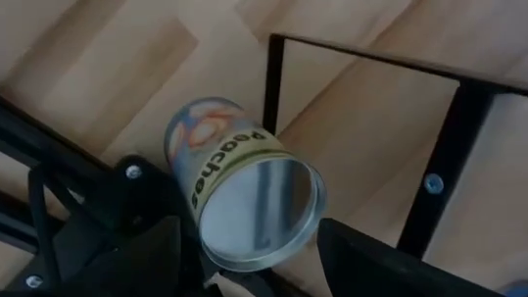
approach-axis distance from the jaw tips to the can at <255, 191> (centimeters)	5.1
